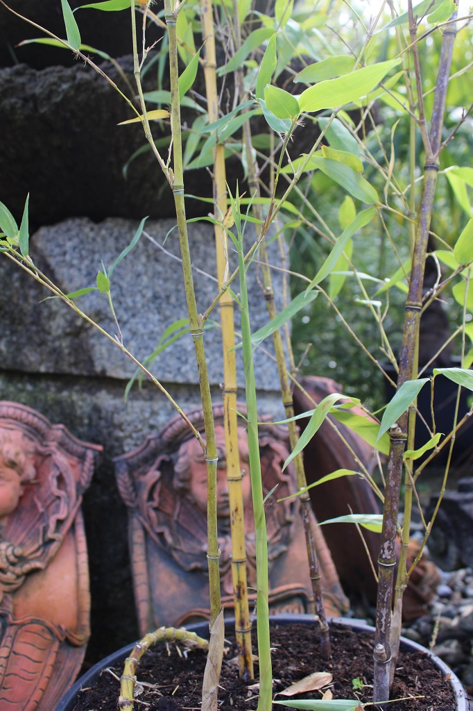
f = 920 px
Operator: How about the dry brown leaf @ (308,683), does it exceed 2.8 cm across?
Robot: No.
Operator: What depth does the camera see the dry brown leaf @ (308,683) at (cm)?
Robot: Approximately 71.8 cm.
